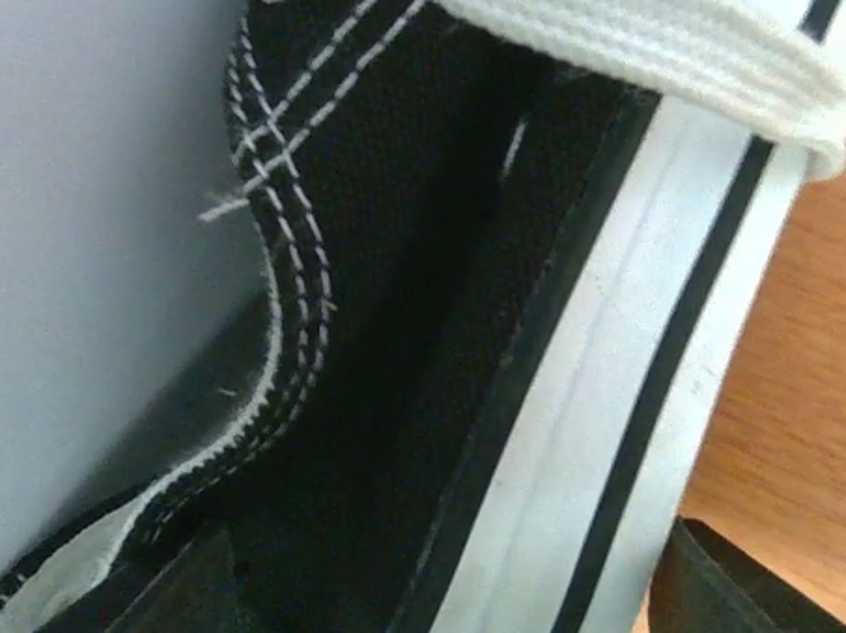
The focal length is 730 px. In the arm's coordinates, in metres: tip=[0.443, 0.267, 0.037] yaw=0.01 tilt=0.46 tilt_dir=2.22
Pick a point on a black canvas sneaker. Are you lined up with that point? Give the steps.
Black canvas sneaker: at (411, 318)
Where the gripper would land: (444, 563)
Offset right in the picture ≈ 0.002 m
Offset up in the picture ≈ 0.034 m
Picture right, in the arm's axes = (cos(yaw), sin(yaw)) = (cos(0.01), sin(0.01)) = (1.000, 0.010)
Picture up, in the arm's axes = (-sin(yaw), cos(yaw)) = (-0.010, 1.000)
Move = offset right × picture right + offset up × picture up = 0.002 × (1.000, 0.010) + 0.034 × (-0.010, 1.000) = (0.002, 0.034) m
Target = tip + move = (0.443, 0.267) + (0.002, 0.034) = (0.445, 0.301) m
Length of the move = √(0.002² + 0.034²) = 0.034 m
Lined up (within 0.02 m)? 0.034 ≥ 0.02, so no
